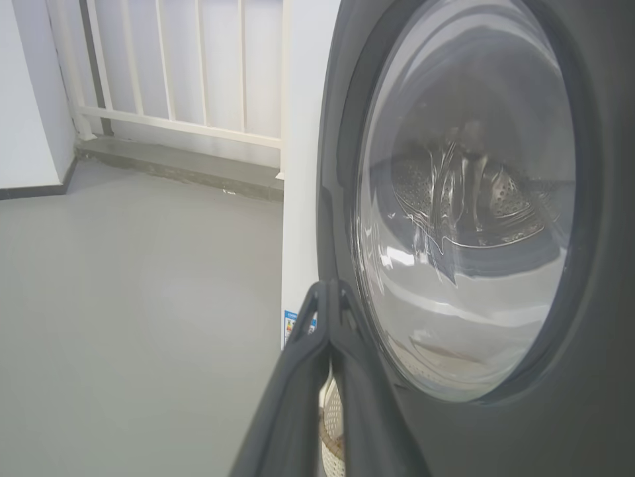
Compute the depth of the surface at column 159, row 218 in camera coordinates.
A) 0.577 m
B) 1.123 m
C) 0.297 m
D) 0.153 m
B)
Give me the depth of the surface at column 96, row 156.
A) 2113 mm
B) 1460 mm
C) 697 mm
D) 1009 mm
B)
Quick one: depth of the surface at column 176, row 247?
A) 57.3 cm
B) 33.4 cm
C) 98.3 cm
C)
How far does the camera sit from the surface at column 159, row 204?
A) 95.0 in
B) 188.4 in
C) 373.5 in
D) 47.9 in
D)
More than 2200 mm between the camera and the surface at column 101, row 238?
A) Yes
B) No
B)
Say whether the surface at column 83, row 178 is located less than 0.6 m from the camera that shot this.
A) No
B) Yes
A)
